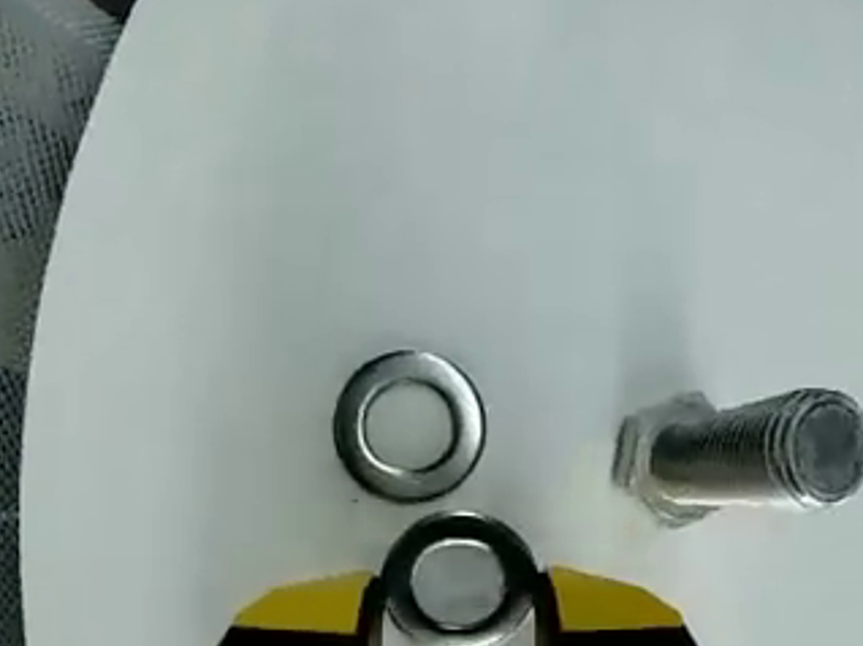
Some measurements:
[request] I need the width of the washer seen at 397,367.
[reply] approx. 36 millimeters
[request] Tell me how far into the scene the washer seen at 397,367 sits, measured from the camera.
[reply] approx. 140 millimeters
